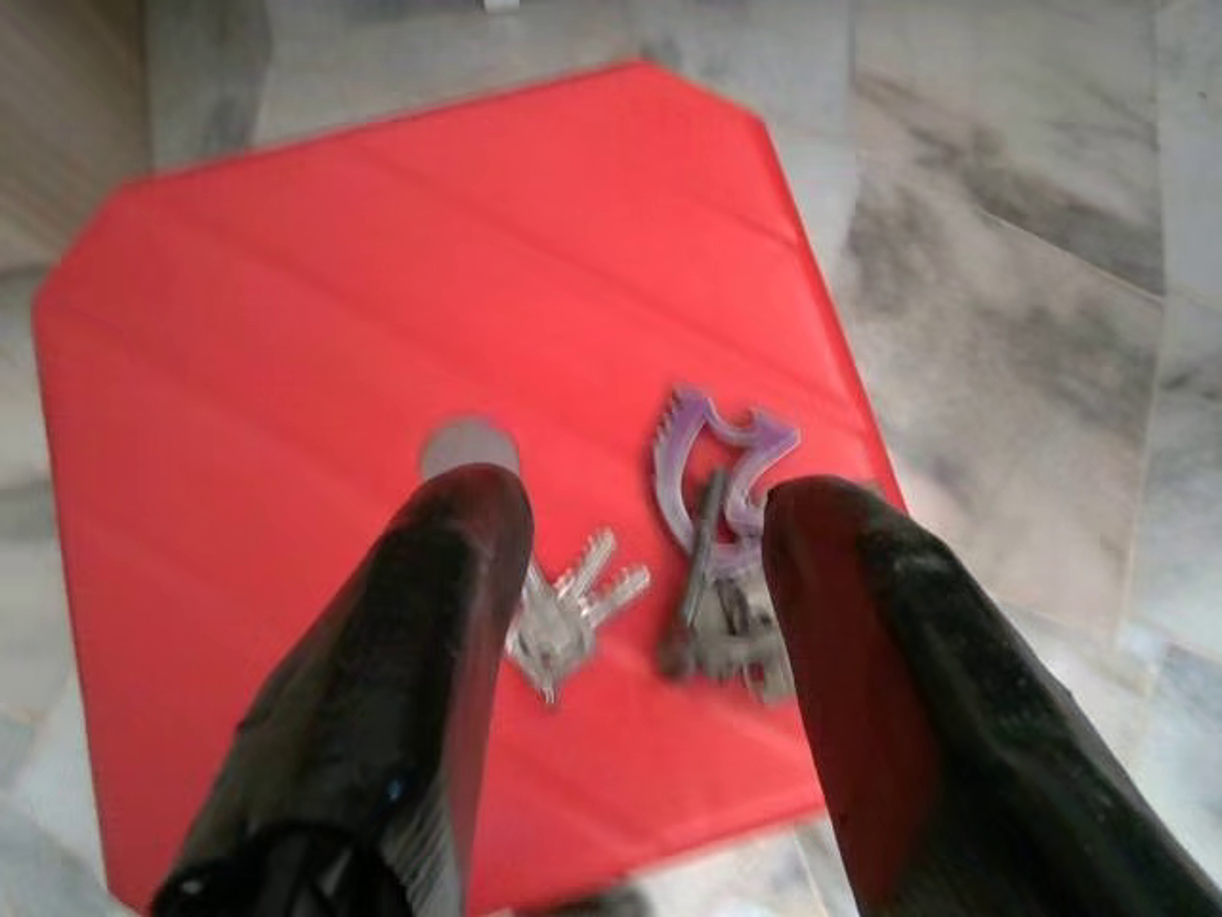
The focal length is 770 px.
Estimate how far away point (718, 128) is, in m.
0.28
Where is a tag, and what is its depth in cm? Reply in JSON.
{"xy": [711, 459], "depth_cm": 25.0}
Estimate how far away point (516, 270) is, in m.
0.27
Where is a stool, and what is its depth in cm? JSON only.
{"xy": [289, 381], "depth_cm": 25.7}
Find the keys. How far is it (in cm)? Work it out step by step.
Position in the image: (573, 612)
Edge pixels: (517, 665), (615, 545)
Size in the image = √((615 - 517)² + (665 - 545)²) = 155 px
True size ≈ 4.7 cm
Distance = focal length × true size / size in the image = 770 × 4.7 / 155 = 23.3 cm
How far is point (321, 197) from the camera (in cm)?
27.2
